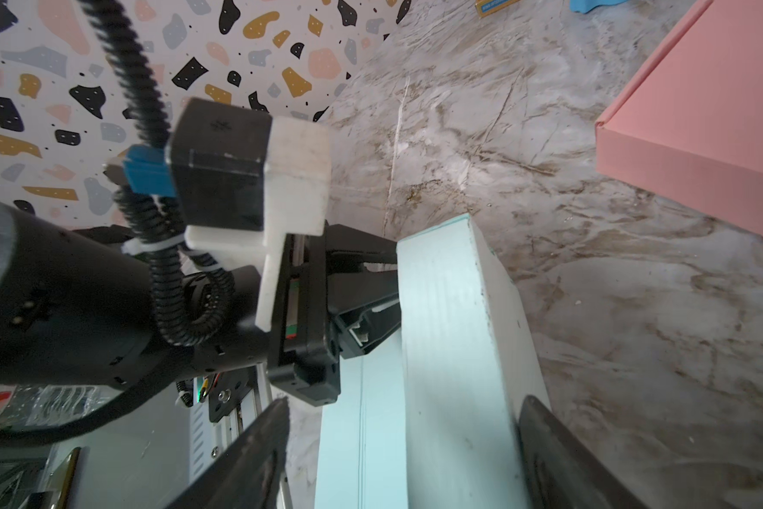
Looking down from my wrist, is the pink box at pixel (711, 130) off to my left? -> No.
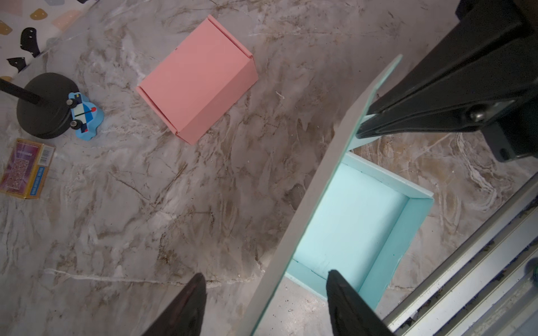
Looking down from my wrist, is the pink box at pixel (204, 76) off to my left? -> Yes.
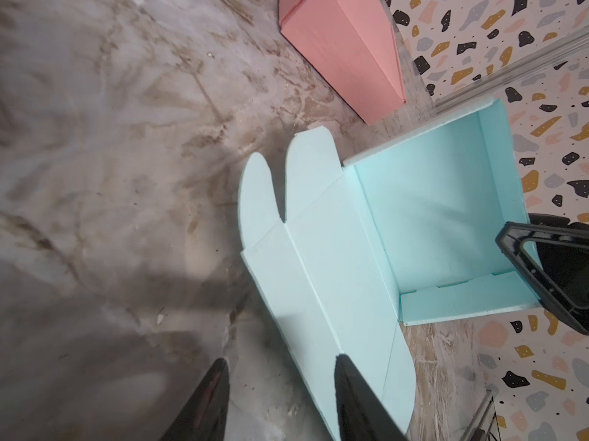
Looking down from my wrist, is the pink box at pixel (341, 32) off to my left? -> No.
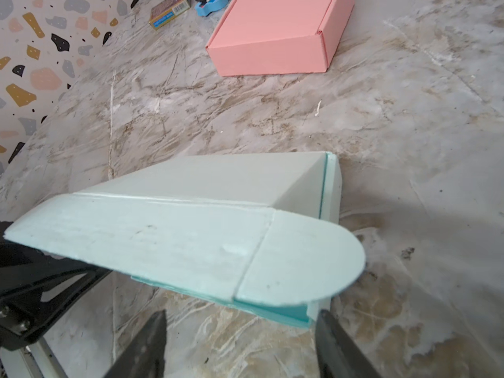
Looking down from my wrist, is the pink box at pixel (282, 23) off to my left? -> No.
